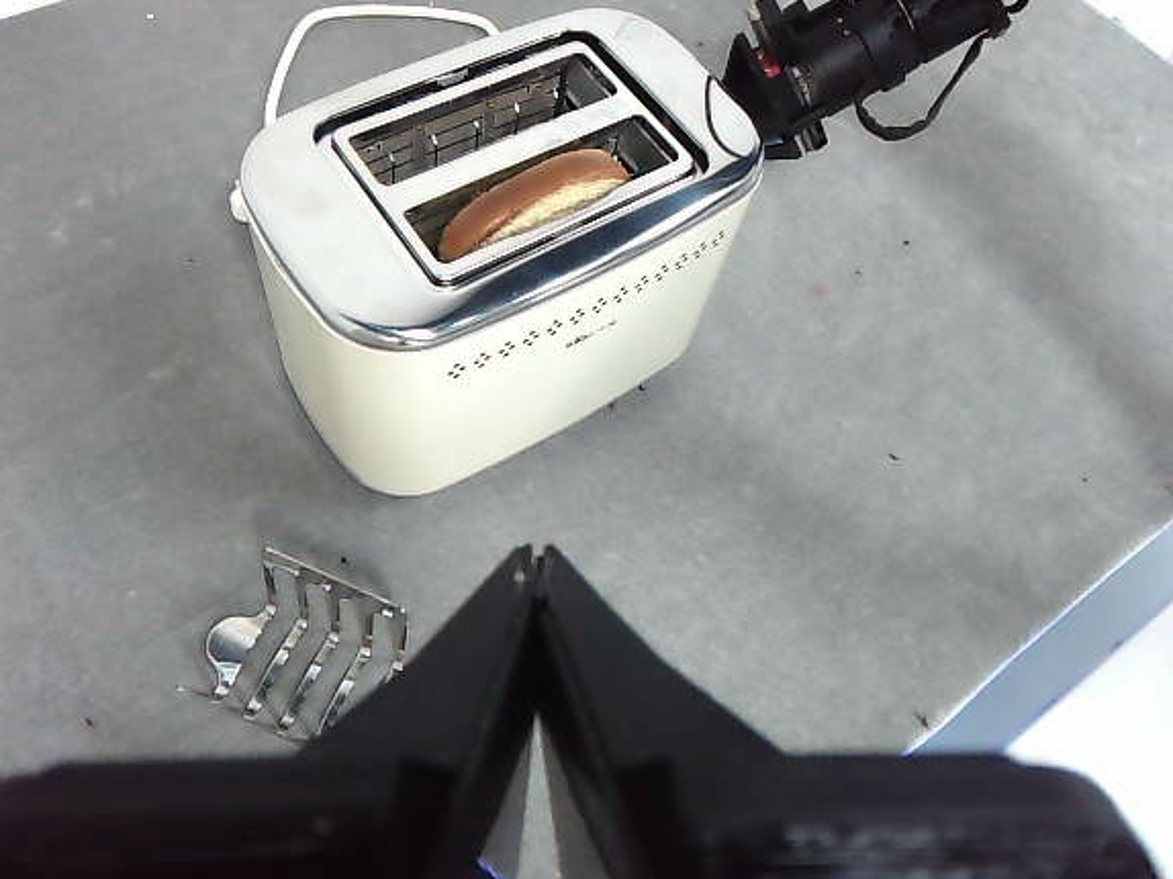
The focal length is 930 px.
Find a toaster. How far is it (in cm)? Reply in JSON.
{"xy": [430, 366], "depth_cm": 40.8}
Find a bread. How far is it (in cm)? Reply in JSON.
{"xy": [567, 182], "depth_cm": 42.7}
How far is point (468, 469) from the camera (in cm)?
52.6
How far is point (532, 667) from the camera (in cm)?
11.2
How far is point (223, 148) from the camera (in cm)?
67.4
